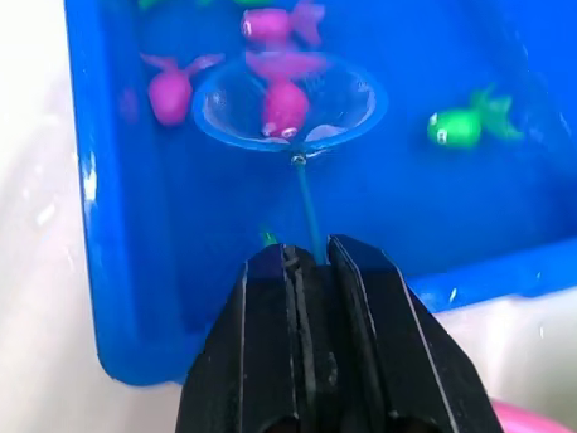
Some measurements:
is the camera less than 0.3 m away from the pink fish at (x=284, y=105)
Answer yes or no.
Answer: Yes.
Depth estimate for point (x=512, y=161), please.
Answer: Approx. 20.5 cm.
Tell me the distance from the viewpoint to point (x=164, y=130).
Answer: Approx. 20.9 cm.
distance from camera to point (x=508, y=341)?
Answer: Approx. 19.1 cm.
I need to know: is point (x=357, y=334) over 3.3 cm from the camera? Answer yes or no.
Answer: Yes.
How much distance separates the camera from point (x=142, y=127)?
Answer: Approx. 19.7 cm.
